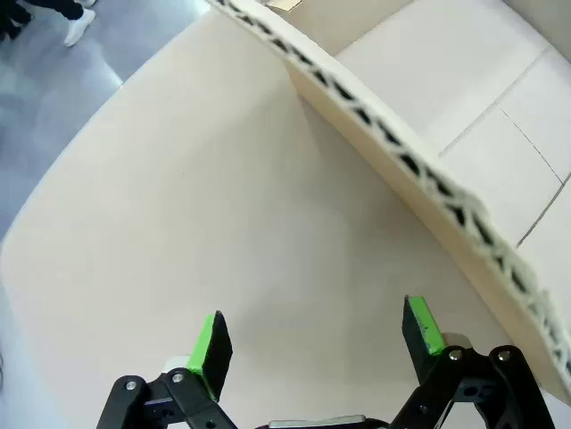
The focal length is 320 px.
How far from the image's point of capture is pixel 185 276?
269mm

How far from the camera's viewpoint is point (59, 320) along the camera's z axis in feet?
0.991

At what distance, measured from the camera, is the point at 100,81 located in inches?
58.89

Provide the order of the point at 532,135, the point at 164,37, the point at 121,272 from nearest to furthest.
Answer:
1. the point at 532,135
2. the point at 121,272
3. the point at 164,37

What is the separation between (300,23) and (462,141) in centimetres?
15.5

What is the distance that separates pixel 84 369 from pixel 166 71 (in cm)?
33.9

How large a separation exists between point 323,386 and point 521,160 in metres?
0.247

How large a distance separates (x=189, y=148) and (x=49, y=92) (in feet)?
6.947

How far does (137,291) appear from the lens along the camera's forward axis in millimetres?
279

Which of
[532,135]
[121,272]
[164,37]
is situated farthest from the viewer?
[164,37]

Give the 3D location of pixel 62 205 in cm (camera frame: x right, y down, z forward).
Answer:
(-25.8, -1.5, 31.8)

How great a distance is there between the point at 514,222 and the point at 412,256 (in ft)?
0.301

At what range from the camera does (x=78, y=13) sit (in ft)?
5.038

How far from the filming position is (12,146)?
65.67 inches

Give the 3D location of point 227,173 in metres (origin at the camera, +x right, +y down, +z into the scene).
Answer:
(-0.047, -0.038, 0.271)

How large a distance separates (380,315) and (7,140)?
2.642 meters

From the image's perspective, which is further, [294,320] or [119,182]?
[119,182]

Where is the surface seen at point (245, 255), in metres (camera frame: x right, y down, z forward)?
(-0.030, 0.030, 0.259)

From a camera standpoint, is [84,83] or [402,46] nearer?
[402,46]

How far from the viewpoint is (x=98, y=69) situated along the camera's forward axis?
1.519 meters

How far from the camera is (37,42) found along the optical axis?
70.69 inches

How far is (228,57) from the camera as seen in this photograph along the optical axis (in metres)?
0.287
